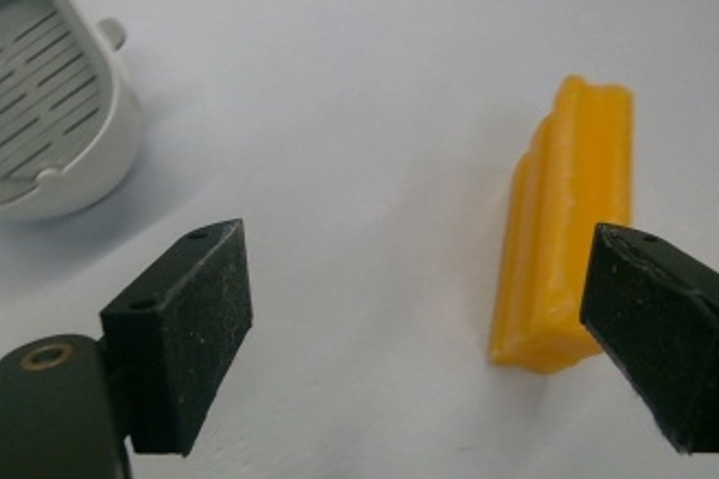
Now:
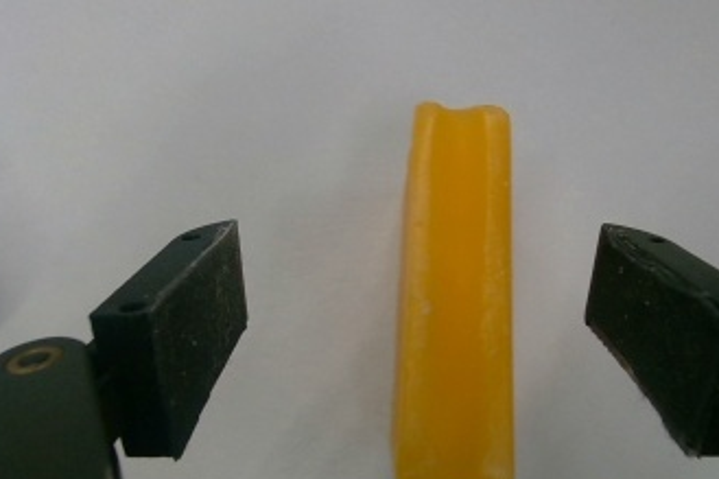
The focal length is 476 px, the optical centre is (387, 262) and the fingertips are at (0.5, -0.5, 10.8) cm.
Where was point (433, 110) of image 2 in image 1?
[577, 83]
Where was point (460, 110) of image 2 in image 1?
[597, 86]
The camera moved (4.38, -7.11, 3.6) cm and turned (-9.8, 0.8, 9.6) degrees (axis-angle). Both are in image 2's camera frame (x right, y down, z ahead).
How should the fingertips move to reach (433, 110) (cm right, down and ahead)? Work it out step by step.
Match in image 1: (577, 83)
Lens distortion: small
Corrected for the turn = (577, 83) rotated by (9.8, -0.8, -9.6) degrees = (544, -48)
Parallax in y = -48 - 110 = -158 px
Pixels from centre = -48 - 262 = -310 px
Depth = (focal length * move down - pixels from centre * move ahead) / parallax = (476 * (-7.11) - (-310) * 3.6) / (-158) = (-3384.36 - (-1116)) / (-158) = -2268.36 / (-158) = 14.4 cm
Right of the camera = (x - centre x) * depth / focal length = (433 - 387) * 14.4 / 476 = 1.4 cm
Down from the camera = (y - centre y) * depth / focal length = (110 - 262) * 14.4 / 476 = -4.6 cm
Offset = (right, down, depth) - fingertips = (1.4, -4.6, 14.4) - (0.5, -0.5, 10.8) = (0.9, -4.1, 3.6) cm
Between the fingers? no
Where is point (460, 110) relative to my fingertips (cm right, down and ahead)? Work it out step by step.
Match in image 1: (597, 86)
Lens distortion: small
Corrected for the turn = (597, 86) rotated by (9.8, -0.8, -9.6) degrees = (566, -48)
Parallax in y = -48 - 110 = -158 px
Pixels from centre = -48 - 262 = -310 px
Depth = (focal length * move down - pixels from centre * move ahead) / parallax = (476 * (-7.11) - (-310) * 3.6) / (-158) = (-3384.36 - (-1116)) / (-158) = -2268.36 / (-158) = 14.4 cm
Right of the camera = (x - centre x) * depth / focal length = (460 - 387) * 14.4 / 476 = 2.2 cm
Down from the camera = (y - centre y) * depth / focal length = (110 - 262) * 14.4 / 476 = -4.6 cm
Offset = (right, down, depth) - fingertips = (2.2, -4.6, 14.4) - (0.5, -0.5, 10.8) = (1.7, -4.1, 3.6) cm
Between the fingers? no
